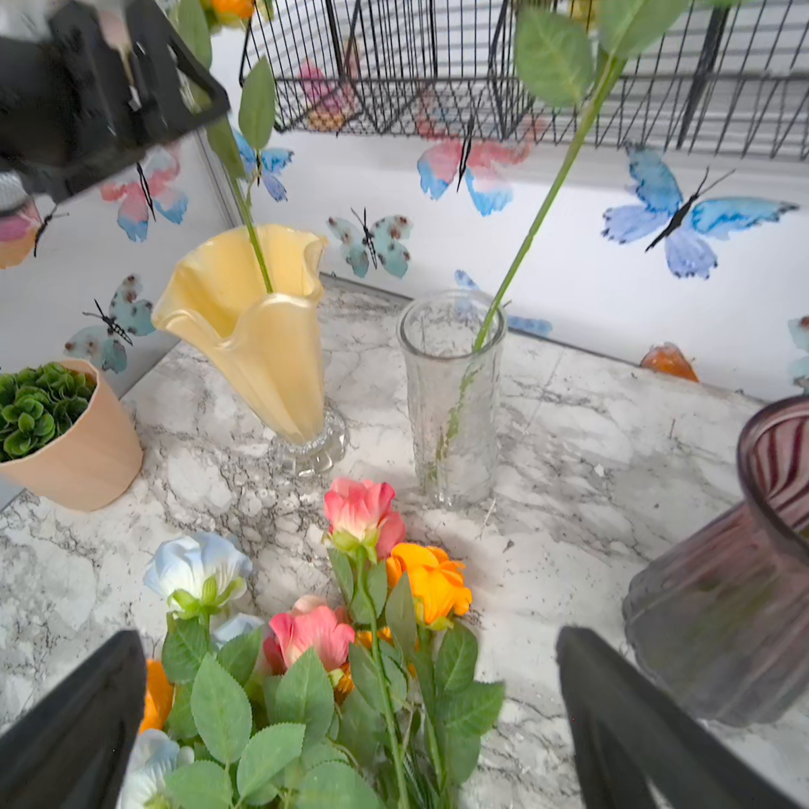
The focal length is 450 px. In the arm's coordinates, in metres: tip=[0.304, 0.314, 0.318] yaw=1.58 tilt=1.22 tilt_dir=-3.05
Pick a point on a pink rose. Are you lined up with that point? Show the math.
Pink rose: at (307, 627)
Where the gripper would land, going straight down: (424, 788)
Offset right in the picture: about -0.070 m
Offset up in the picture: about 0.081 m
Picture right, in the arm's axes = (cos(yaw), sin(yaw)) = (cos(1.58), sin(1.58)) = (-0.009, 1.000)
Picture up, in the arm's axes = (-sin(yaw), cos(yaw)) = (-1.000, -0.009)
Move = offset right * picture right + offset up * picture up = -0.070 * (-0.009, 1.000) + 0.081 * (-1.000, -0.009) = (-0.080, -0.071) m
Goal = tip + move = (0.304, 0.314) + (-0.080, -0.071) = (0.224, 0.243) m
Distance to move = sqrt((-0.080)^2 + (-0.071)^2) = 0.107 m
Lined up (within 0.02 m)? 0.107 >= 0.02, so no
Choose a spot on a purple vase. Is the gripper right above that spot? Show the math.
Purple vase: at (748, 613)
Where the gripper would land, going straight down: (424, 788)
Offset right in the picture: about 0.186 m
Offset up in the picture: about 0.063 m
Picture right, in the arm's axes = (cos(yaw), sin(yaw)) = (cos(1.58), sin(1.58)) = (-0.009, 1.000)
Picture up, in the arm's axes = (-sin(yaw), cos(yaw)) = (-1.000, -0.009)
Move = offset right * picture right + offset up * picture up = 0.186 * (-0.009, 1.000) + 0.063 * (-1.000, -0.009) = (-0.065, 0.185) m
Goal = tip + move = (0.304, 0.314) + (-0.065, 0.185) = (0.239, 0.499) m
Distance to move = sqrt((-0.065)^2 + 0.185^2) = 0.196 m
Lined up (within 0.02 m)? 0.196 >= 0.02, so no
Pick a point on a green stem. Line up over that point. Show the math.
Green stem: at (613, 65)
Where the gripper would land, going straight down: (424, 788)
Offset right in the picture: about 0.138 m
Offset up in the picture: about 0.241 m
Picture right, in the arm's axes = (cos(yaw), sin(yaw)) = (cos(1.58), sin(1.58)) = (-0.009, 1.000)
Picture up, in the arm's axes = (-sin(yaw), cos(yaw)) = (-1.000, -0.009)
Move = offset right * picture right + offset up * picture up = 0.138 * (-0.009, 1.000) + 0.241 * (-1.000, -0.009) = (-0.242, 0.136) m
Goal = tip + move = (0.304, 0.314) + (-0.242, 0.136) = (0.062, 0.450) m
Distance to move = sqrt((-0.242)^2 + 0.136^2) = 0.278 m
Lined up before the move (within 0.02 m)? 0.278 >= 0.02, so no
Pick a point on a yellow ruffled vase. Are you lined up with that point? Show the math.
Yellow ruffled vase: at (253, 332)
Where the gripper would land, going straight down: (424, 788)
Offset right in the picture: about -0.086 m
Offset up in the picture: about 0.230 m
Picture right, in the arm's axes = (cos(yaw), sin(yaw)) = (cos(1.58), sin(1.58)) = (-0.009, 1.000)
Picture up, in the arm's axes = (-sin(yaw), cos(yaw)) = (-1.000, -0.009)
Move = offset right * picture right + offset up * picture up = -0.086 * (-0.009, 1.000) + 0.230 * (-1.000, -0.009) = (-0.229, -0.088) m
Goal = tip + move = (0.304, 0.314) + (-0.229, -0.088) = (0.075, 0.226) m
Distance to move = sqrt((-0.229)^2 + (-0.088)^2) = 0.245 m
Lined up (within 0.02 m)? 0.245 >= 0.02, so no
